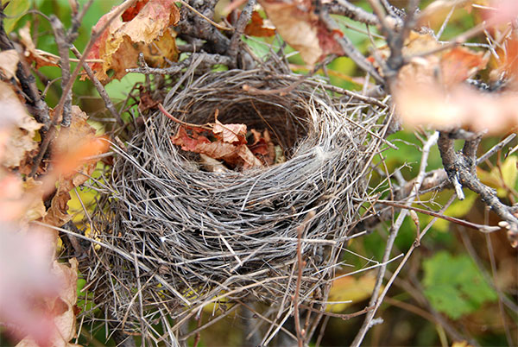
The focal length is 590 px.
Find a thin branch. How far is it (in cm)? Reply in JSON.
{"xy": [99, 88], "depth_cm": 29.5}
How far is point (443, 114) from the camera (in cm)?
21.6
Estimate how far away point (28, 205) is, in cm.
24.5
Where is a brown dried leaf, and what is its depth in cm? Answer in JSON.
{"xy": [72, 163], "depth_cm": 26.0}
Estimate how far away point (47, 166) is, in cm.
26.6
